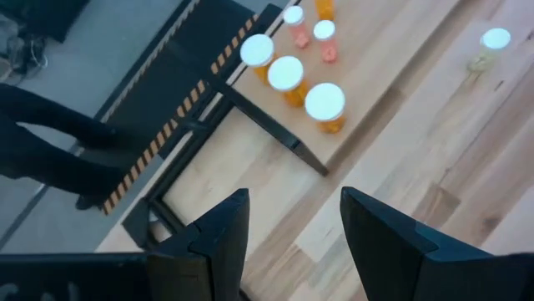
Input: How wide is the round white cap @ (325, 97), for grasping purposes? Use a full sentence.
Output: For the round white cap @ (325, 97), the width is 4.4 centimeters.
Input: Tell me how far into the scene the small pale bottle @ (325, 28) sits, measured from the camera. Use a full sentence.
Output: The range from the camera to the small pale bottle @ (325, 28) is 33.4 centimeters.
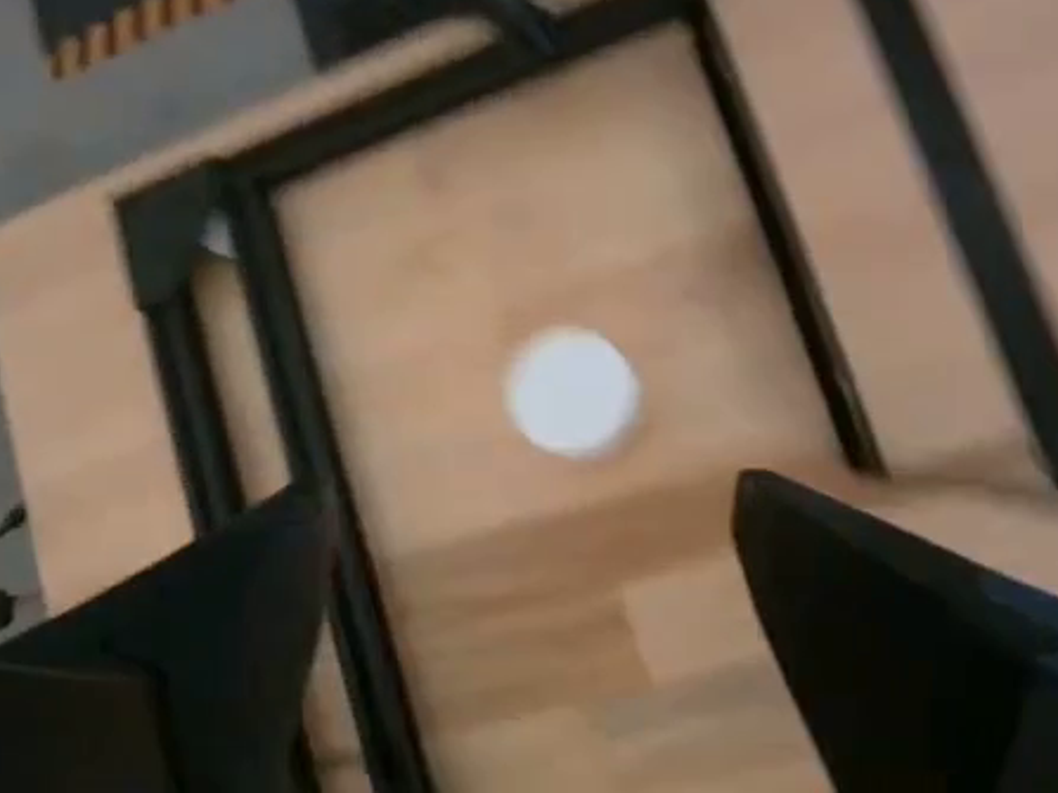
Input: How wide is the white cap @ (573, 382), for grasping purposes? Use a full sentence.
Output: For the white cap @ (573, 382), the width is 5.8 centimeters.
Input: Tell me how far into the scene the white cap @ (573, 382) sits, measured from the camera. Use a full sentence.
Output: The range from the camera to the white cap @ (573, 382) is 32.7 centimeters.
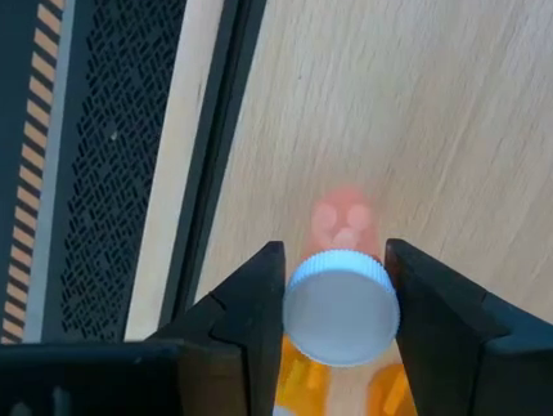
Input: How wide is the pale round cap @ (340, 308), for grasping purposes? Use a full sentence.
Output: For the pale round cap @ (340, 308), the width is 2.4 centimeters.
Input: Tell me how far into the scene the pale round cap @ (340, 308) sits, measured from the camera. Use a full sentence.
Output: The range from the camera to the pale round cap @ (340, 308) is 8.8 centimeters.
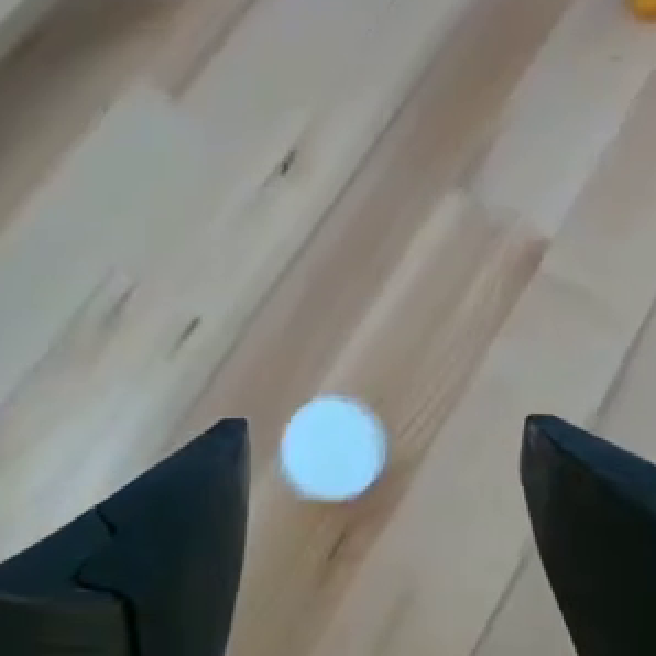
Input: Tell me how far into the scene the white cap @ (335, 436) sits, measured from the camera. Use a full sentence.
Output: The range from the camera to the white cap @ (335, 436) is 18.2 centimeters.
